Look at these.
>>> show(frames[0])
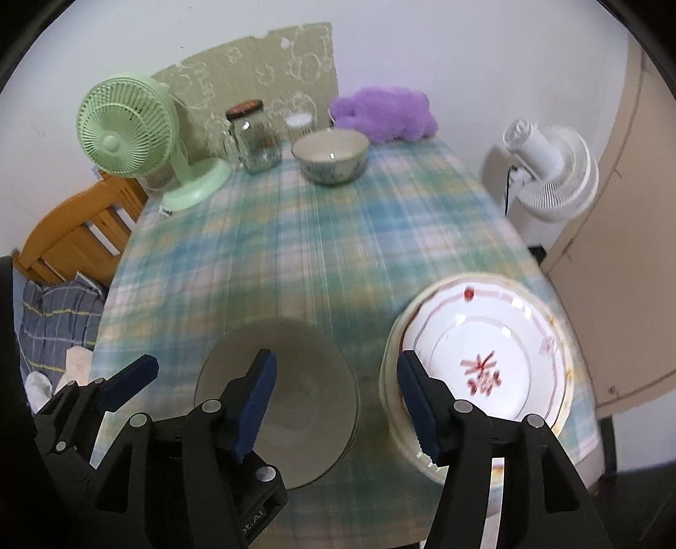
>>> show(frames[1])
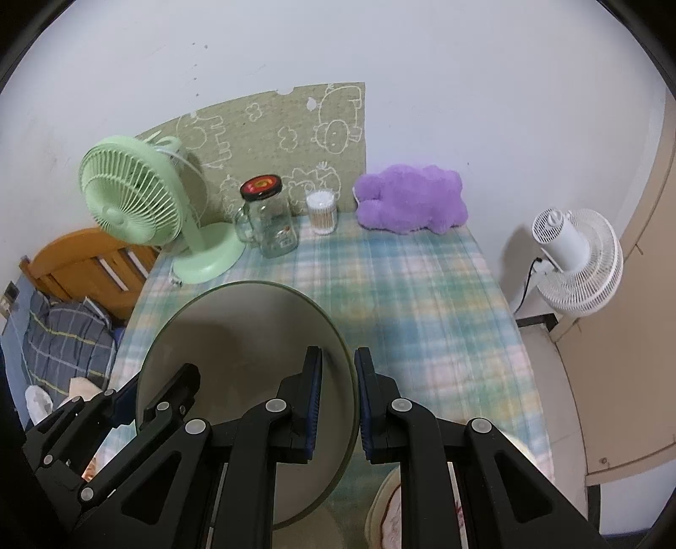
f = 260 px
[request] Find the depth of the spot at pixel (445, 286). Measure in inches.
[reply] 15.9 in
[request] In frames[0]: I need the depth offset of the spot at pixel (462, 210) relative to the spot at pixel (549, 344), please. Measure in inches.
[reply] 6.5 in
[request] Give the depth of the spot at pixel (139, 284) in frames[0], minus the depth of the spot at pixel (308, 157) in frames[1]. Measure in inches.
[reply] -4.3 in
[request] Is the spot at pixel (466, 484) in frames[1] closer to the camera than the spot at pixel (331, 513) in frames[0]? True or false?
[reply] true
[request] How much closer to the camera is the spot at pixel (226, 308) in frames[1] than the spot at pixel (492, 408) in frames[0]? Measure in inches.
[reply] 2.0 in
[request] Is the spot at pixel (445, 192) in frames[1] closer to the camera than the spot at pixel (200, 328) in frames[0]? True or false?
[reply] false
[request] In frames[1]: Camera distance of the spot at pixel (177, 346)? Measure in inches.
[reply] 5.1 in
